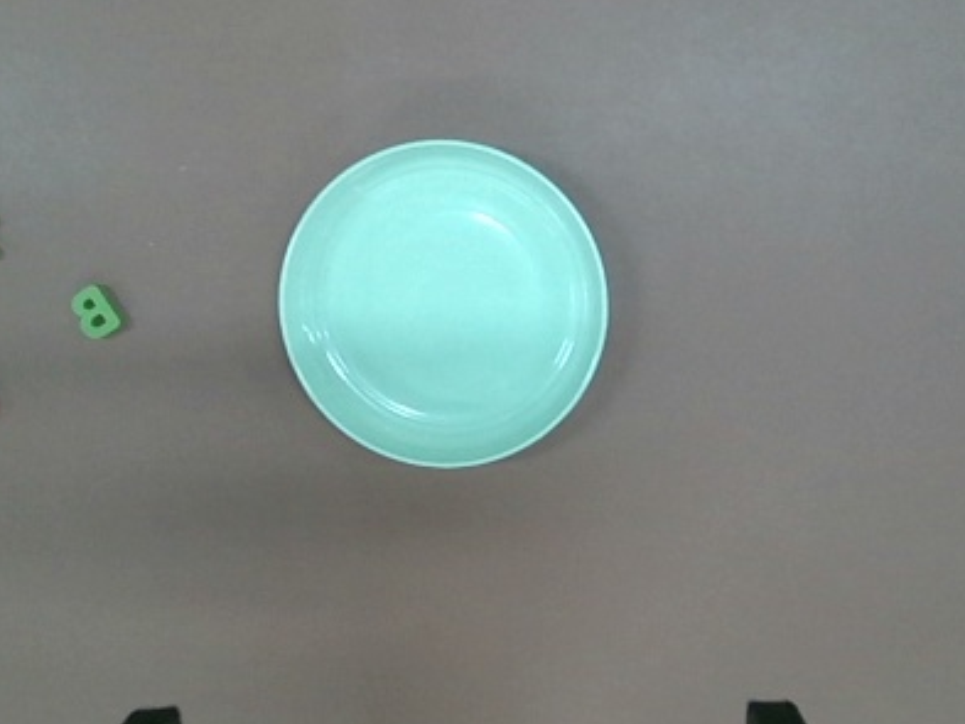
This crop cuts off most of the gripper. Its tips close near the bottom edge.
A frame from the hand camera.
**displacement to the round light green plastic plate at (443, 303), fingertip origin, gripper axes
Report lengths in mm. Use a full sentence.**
Measured from the fingertips in the gripper frame, the round light green plastic plate at (443, 303) lies 38 mm to the left, 54 mm up and 439 mm forward.

